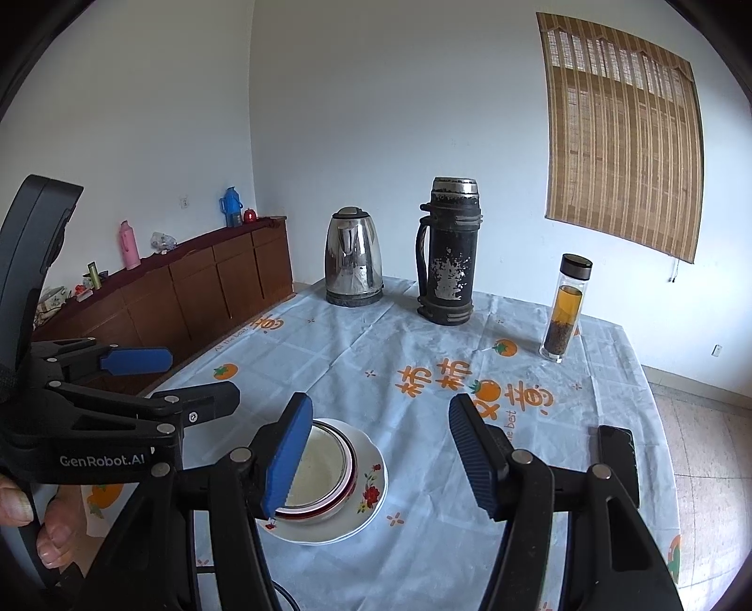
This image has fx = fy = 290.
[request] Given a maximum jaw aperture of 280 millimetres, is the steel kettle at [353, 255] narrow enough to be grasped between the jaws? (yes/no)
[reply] yes
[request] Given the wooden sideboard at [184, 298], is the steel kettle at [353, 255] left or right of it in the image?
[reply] right
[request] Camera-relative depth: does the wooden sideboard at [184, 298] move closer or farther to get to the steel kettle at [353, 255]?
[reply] closer
